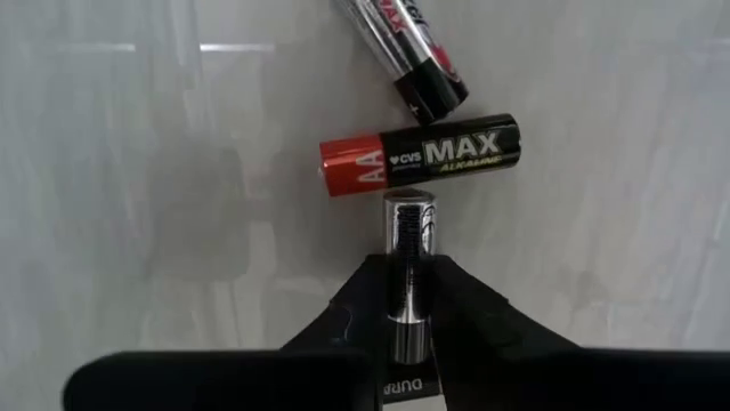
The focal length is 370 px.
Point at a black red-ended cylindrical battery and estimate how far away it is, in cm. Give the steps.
Position in the image: (412, 155)
Edges: (323, 170), (519, 139)
Size in pixels = √((519 − 323)² + (170 − 139)²) = 198 px
Real size ≈ 4.8 cm
Distance from the camera = focal length × real size / size in pixels = 370 × 4.8 / 198 = 9.0 cm
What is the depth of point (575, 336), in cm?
12.3
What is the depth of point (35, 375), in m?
0.11
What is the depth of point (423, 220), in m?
0.09
